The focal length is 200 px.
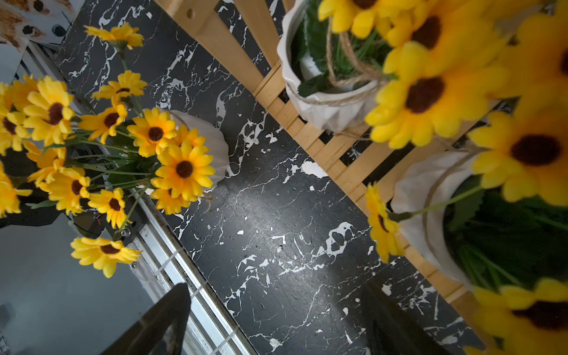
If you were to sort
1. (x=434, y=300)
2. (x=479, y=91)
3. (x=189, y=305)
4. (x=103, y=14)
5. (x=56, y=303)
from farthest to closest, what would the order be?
(x=56, y=303)
(x=103, y=14)
(x=434, y=300)
(x=189, y=305)
(x=479, y=91)

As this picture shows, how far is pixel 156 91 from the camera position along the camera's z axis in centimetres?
30.0

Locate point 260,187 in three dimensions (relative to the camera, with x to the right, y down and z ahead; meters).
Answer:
(-0.019, 0.009, 0.258)

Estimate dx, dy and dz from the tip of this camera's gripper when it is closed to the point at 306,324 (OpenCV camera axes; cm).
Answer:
(3.8, 11.8, 15.2)

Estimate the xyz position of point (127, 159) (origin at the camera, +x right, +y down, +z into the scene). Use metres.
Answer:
(-0.135, -0.017, 0.181)

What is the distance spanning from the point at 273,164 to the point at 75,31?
1.386ft

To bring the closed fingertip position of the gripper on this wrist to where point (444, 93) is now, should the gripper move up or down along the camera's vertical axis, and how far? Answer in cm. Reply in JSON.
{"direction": "up", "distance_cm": 7.7}

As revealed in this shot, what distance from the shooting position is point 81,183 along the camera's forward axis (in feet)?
0.472

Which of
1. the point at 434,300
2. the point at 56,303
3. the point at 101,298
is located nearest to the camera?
the point at 434,300

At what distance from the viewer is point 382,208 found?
0.092 meters

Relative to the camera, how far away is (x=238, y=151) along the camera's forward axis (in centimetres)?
26.5

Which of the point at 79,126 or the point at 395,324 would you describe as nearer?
the point at 395,324

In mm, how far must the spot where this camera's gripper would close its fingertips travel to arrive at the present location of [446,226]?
106

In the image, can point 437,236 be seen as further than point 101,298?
No

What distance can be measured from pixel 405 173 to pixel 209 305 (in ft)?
0.976

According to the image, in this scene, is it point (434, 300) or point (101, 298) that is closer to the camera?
point (434, 300)

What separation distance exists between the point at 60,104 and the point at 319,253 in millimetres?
253

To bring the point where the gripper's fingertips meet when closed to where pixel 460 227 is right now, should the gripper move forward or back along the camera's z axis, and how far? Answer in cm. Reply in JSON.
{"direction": "forward", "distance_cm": 2.3}

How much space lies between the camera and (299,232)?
0.807 ft

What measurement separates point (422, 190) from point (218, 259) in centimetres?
25.1

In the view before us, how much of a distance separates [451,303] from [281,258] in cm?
17.2

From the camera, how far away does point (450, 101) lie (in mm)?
65

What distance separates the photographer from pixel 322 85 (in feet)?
0.432

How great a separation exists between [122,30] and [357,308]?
330mm

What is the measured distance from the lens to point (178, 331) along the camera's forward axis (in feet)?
0.268

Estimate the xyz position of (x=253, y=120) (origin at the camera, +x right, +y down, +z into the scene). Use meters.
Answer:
(-0.029, -0.071, 0.258)

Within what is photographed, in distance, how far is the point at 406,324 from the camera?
0.067 metres
